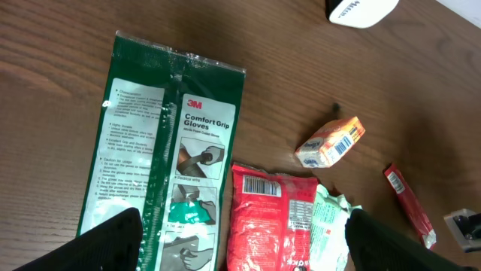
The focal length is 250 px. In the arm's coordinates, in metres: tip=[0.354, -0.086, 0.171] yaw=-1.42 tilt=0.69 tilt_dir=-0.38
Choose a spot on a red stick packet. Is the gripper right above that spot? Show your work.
Red stick packet: pixel (406, 196)
Going straight down, the gripper lands at: (177, 188)
Gap right in the picture ≈ 0.341 m
Gap up in the picture ≈ -0.021 m
Picture right, in the arm's axes = (cos(yaw), sin(yaw)) = (cos(-1.42), sin(-1.42)) = (0.150, -0.989)
Picture up, in the arm's axes = (-sin(yaw), cos(yaw)) = (0.989, 0.150)
Move = gap right × picture right + gap up × picture up = 0.341 × (0.150, -0.989) + (-0.021) × (0.989, 0.150) = (0.030, -0.340) m
Target = tip + move = (0.354, -0.086) + (0.030, -0.340) = (0.384, -0.426) m
Distance to move = √(0.030² + (-0.340)²) = 0.341 m
Lined up (within 0.02 m)? 0.341 ≥ 0.02, so no
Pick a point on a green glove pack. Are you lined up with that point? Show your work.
Green glove pack: pixel (170, 105)
Going straight down, the gripper lands at: (177, 188)
Gap right in the picture ≈ -0.010 m
Gap up in the picture ≈ 0.086 m
Picture right, in the arm's axes = (cos(yaw), sin(yaw)) = (cos(-1.42), sin(-1.42)) = (0.150, -0.989)
Picture up, in the arm's axes = (-sin(yaw), cos(yaw)) = (0.989, 0.150)
Move = gap right × picture right + gap up × picture up = -0.010 × (0.150, -0.989) + 0.086 × (0.989, 0.150) = (0.084, 0.023) m
Target = tip + move = (0.354, -0.086) + (0.084, 0.023) = (0.438, -0.063) m
Distance to move = √(0.084² + 0.023²) = 0.087 m
Lined up (within 0.02 m)? 0.087 ≥ 0.02, so no
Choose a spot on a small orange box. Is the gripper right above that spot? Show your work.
Small orange box: pixel (334, 138)
Going straight down, the gripper lands at: (177, 188)
Gap right in the picture ≈ 0.168 m
Gap up in the picture ≈ 0.054 m
Picture right, in the arm's axes = (cos(yaw), sin(yaw)) = (cos(-1.42), sin(-1.42)) = (0.150, -0.989)
Picture up, in the arm's axes = (-sin(yaw), cos(yaw)) = (0.989, 0.150)
Move = gap right × picture right + gap up × picture up = 0.168 × (0.150, -0.989) + 0.054 × (0.989, 0.150) = (0.079, -0.158) m
Target = tip + move = (0.354, -0.086) + (0.079, -0.158) = (0.433, -0.244) m
Distance to move = √(0.079² + (-0.158)²) = 0.177 m
Lined up (within 0.02 m)? 0.177 ≥ 0.02, so no
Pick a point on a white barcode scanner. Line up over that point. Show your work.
White barcode scanner: pixel (355, 13)
Going straight down, the gripper lands at: (177, 188)
Gap right in the picture ≈ 0.232 m
Gap up in the picture ≈ 0.238 m
Picture right, in the arm's axes = (cos(yaw), sin(yaw)) = (cos(-1.42), sin(-1.42)) = (0.150, -0.989)
Picture up, in the arm's axes = (-sin(yaw), cos(yaw)) = (0.989, 0.150)
Move = gap right × picture right + gap up × picture up = 0.232 × (0.150, -0.989) + 0.238 × (0.989, 0.150) = (0.270, -0.194) m
Target = tip + move = (0.354, -0.086) + (0.270, -0.194) = (0.624, -0.280) m
Distance to move = √(0.270² + (-0.194)²) = 0.332 m
Lined up before the move (within 0.02 m)? 0.332 ≥ 0.02, so no
